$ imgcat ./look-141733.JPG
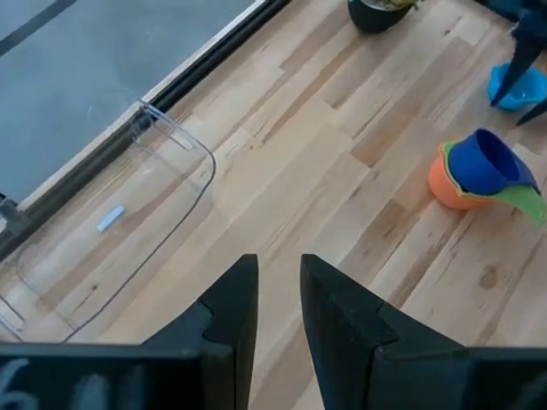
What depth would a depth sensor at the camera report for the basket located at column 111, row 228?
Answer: 45.8 cm
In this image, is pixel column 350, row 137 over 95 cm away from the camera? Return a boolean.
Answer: False
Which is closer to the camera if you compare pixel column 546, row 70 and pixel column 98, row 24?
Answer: Pixel column 546, row 70
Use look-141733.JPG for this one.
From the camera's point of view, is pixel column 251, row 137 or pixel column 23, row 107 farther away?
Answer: Pixel column 23, row 107
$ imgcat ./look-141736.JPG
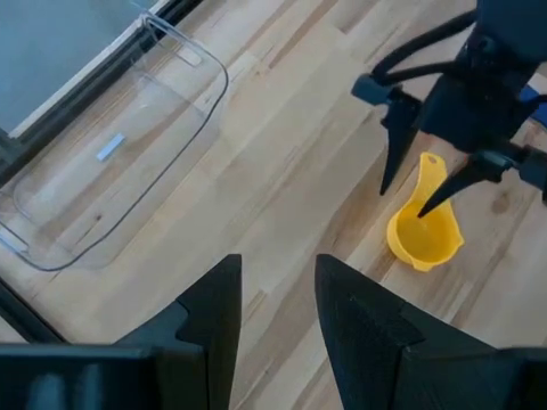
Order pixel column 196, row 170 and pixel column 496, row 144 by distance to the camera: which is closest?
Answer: Pixel column 496, row 144
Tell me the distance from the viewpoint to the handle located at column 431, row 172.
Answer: 44.1 cm
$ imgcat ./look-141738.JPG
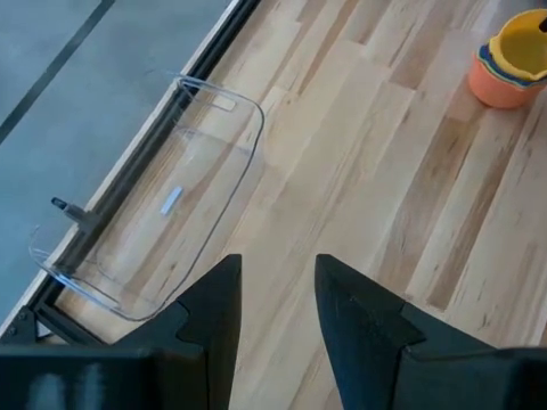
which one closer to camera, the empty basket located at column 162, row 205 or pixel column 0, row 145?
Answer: The empty basket located at column 162, row 205
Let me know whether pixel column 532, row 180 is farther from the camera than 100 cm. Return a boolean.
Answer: False
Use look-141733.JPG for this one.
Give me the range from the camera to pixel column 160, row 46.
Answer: 165.7 cm
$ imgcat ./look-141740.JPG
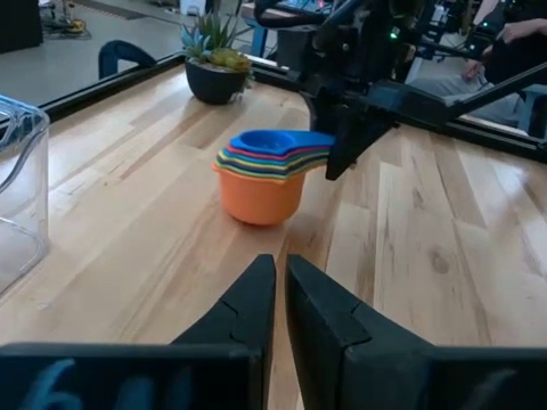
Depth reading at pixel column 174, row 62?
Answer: 71.4 cm
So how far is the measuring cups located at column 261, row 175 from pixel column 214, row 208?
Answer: 7.8 cm
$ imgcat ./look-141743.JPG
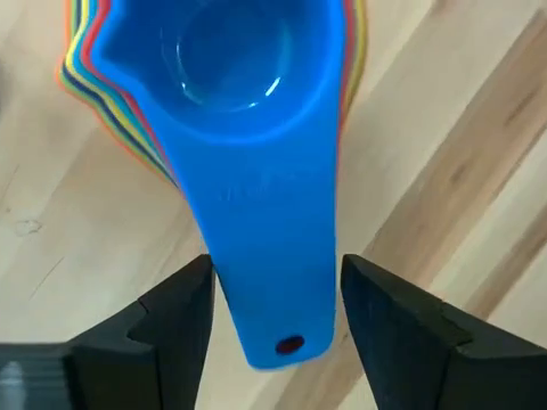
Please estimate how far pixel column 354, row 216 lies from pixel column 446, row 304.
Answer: 10.6 cm
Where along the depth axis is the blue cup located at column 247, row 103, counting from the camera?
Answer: 9.6 cm
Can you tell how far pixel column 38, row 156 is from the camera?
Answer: 14.5 cm
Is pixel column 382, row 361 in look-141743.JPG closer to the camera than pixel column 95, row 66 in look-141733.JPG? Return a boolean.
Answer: True
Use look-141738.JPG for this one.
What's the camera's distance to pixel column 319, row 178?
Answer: 47.0 cm
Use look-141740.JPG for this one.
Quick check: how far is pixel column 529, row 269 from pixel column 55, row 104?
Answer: 58.5 cm
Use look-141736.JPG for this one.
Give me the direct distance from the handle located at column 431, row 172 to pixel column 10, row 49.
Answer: 166.7 cm
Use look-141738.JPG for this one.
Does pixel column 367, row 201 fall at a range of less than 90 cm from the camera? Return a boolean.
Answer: True
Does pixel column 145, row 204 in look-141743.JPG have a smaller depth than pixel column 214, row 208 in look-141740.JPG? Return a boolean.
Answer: True
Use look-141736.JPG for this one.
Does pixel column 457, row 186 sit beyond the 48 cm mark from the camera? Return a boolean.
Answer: False
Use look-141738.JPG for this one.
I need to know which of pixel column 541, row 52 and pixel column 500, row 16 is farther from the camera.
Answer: Pixel column 500, row 16
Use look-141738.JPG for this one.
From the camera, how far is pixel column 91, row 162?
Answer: 154.6 cm
